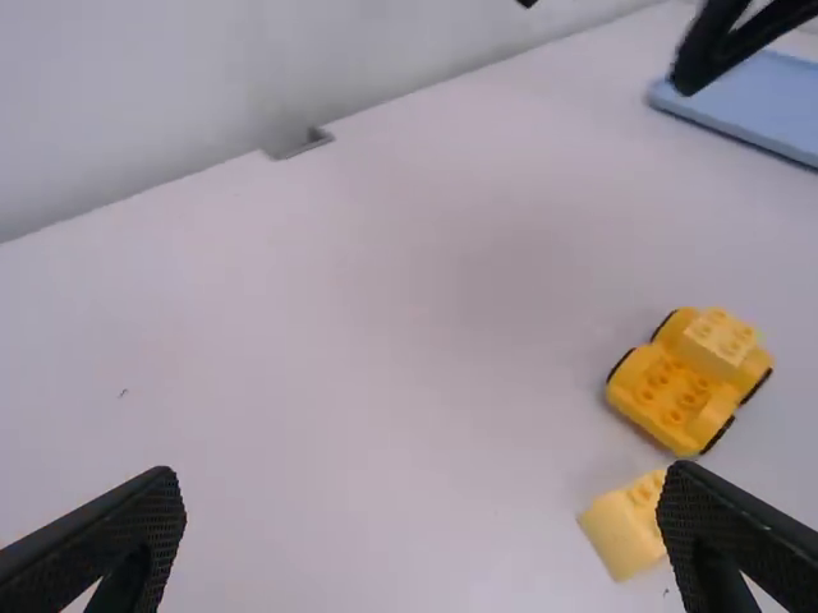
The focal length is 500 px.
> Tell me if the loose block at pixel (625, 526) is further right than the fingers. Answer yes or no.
yes
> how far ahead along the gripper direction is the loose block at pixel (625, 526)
8.7cm
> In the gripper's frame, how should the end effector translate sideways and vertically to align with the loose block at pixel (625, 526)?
right: 9.2cm and down: 11.2cm
